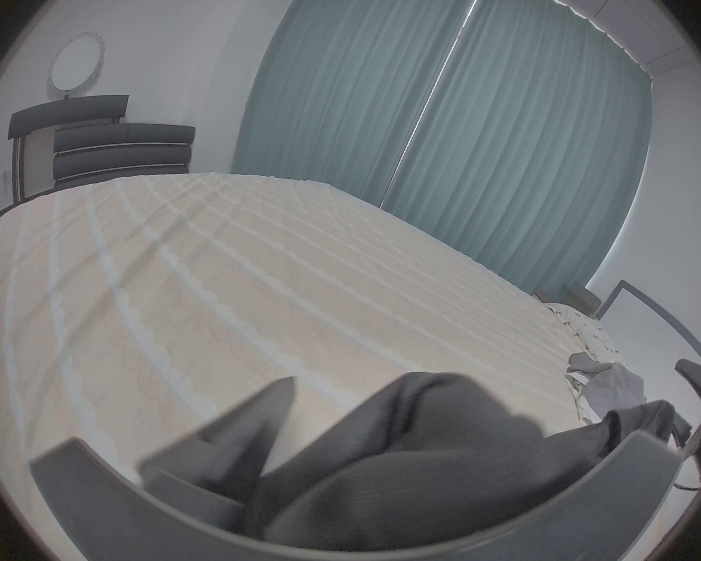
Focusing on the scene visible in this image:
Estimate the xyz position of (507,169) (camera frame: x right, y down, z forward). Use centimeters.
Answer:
(100.8, -71.3, 99.3)

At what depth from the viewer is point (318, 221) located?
51.2cm

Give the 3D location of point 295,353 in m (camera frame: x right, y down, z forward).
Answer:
(-0.050, 0.067, 0.177)

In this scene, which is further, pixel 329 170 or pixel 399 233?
pixel 329 170

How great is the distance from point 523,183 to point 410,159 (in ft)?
2.559

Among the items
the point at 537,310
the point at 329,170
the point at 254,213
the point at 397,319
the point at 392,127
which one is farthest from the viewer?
the point at 329,170

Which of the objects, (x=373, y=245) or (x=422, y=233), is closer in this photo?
(x=373, y=245)

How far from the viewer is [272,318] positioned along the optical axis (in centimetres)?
19.9

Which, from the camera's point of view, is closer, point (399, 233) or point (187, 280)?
point (187, 280)

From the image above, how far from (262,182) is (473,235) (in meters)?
1.300

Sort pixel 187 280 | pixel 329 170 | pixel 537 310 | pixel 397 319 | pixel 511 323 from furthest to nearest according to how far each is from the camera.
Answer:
pixel 329 170 → pixel 537 310 → pixel 511 323 → pixel 397 319 → pixel 187 280

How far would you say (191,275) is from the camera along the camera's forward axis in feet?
0.647

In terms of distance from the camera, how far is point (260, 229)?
35.3cm

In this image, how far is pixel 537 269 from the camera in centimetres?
114.1

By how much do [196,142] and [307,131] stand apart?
3.417ft

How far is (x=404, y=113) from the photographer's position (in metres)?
1.105

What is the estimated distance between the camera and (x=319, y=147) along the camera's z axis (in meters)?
1.426

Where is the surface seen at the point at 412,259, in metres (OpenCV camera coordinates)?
(0.170, -0.058, 0.542)

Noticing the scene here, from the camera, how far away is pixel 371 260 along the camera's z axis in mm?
421

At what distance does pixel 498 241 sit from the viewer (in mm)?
1183

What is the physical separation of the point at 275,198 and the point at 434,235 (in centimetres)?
114.3

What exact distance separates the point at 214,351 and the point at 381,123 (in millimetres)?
1592

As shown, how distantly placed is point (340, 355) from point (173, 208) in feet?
1.287
